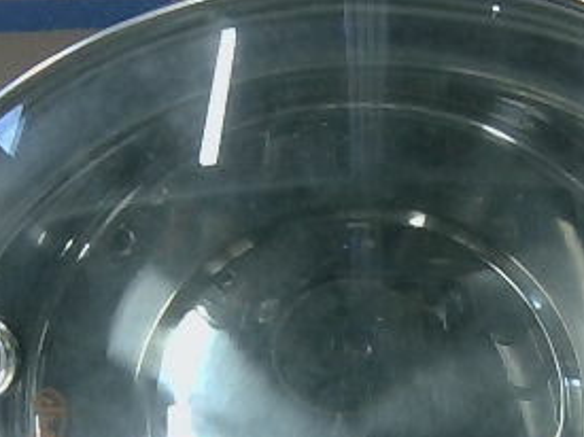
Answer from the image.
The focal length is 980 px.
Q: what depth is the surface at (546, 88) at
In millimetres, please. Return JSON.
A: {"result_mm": 198}
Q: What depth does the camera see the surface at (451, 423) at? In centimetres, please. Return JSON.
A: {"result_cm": 24.3}
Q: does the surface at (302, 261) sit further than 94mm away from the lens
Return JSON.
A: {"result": true}
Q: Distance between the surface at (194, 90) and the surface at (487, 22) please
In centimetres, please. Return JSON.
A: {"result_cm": 5.9}
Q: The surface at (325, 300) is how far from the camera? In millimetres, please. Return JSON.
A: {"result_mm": 236}
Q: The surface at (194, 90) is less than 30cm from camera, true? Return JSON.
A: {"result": true}
